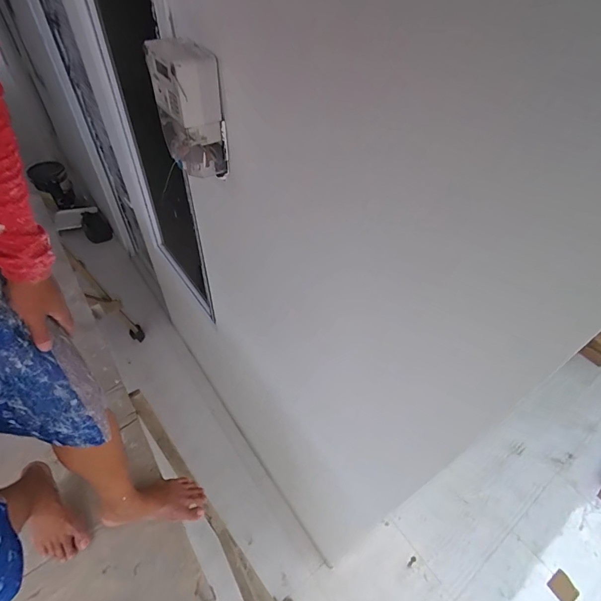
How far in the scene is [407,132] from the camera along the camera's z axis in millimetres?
367

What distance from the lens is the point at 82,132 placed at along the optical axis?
7.508 ft

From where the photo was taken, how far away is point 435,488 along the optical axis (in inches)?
80.63

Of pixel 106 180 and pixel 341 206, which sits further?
pixel 106 180

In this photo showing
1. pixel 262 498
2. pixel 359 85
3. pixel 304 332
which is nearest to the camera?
pixel 359 85

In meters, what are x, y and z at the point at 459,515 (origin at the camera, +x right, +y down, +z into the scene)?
(0.848, 1.150, 1.965)

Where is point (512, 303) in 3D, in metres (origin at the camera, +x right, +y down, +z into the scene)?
(0.268, 0.003, 0.466)

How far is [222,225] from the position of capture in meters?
1.023

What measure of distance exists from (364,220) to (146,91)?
3.569 ft

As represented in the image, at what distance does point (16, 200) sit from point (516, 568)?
2443 mm

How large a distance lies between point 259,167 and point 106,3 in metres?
0.896

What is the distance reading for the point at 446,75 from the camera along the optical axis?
9.03 inches

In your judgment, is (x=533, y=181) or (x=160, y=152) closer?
(x=533, y=181)

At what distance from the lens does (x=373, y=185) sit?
51.2cm

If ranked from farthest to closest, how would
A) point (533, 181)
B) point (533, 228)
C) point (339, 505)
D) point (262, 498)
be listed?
point (262, 498)
point (339, 505)
point (533, 228)
point (533, 181)

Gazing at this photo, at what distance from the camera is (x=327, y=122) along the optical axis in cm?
49.8

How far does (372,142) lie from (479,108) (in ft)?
0.719

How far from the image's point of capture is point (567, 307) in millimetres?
416

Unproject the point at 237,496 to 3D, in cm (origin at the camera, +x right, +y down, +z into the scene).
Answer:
(-33.5, 104.0, 194.8)

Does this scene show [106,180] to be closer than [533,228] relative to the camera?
No

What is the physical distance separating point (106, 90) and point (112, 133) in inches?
8.43

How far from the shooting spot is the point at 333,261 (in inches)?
30.11

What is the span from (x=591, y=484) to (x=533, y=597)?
73.1 cm
